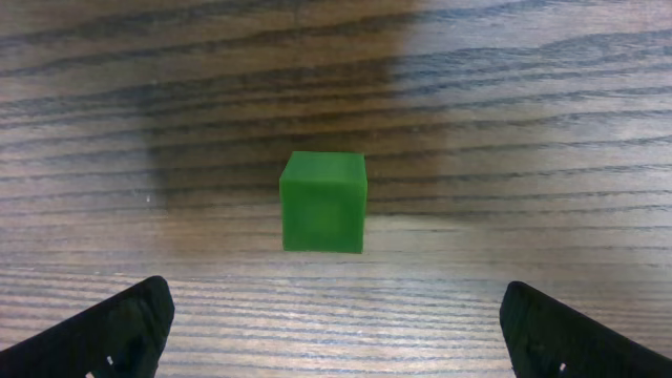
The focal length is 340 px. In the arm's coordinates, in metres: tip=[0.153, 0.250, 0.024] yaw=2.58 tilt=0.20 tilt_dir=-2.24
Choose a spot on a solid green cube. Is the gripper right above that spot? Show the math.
Solid green cube: at (322, 179)
Spot straight below the gripper: (342, 225)
Error right in the picture ≈ -0.004 m
Error up in the picture ≈ 0.029 m
Picture right, in the arm's axes = (cos(yaw), sin(yaw)) = (cos(2.58), sin(2.58)) = (-0.846, 0.533)
Picture up, in the arm's axes = (-sin(yaw), cos(yaw)) = (-0.533, -0.846)
Move = error right × picture right + error up × picture up = -0.004 × (-0.846, 0.533) + 0.029 × (-0.533, -0.846) = (-0.012, -0.027) m
Goal = tip + move = (0.153, 0.250) + (-0.012, -0.027) = (0.141, 0.223) m
Length of the move = √((-0.012)² + (-0.027)²) = 0.030 m
Lined up (within 0.02 m)? 0.030 ≥ 0.02, so no
